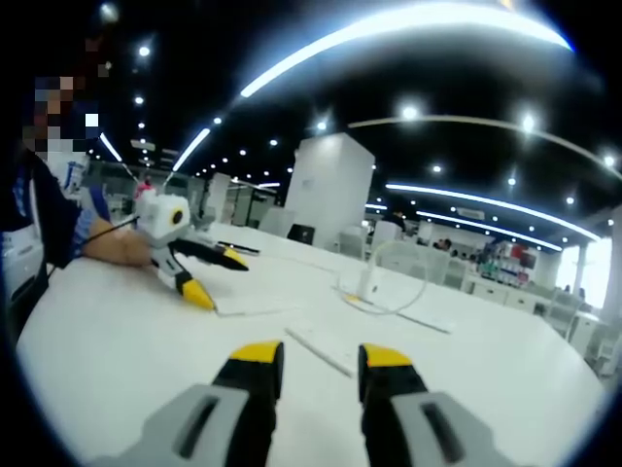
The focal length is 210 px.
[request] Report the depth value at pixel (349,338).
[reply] about 0.8 feet
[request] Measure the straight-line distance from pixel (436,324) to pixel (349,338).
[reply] about 0.7 feet
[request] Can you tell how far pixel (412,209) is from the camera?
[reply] about 16.1 feet
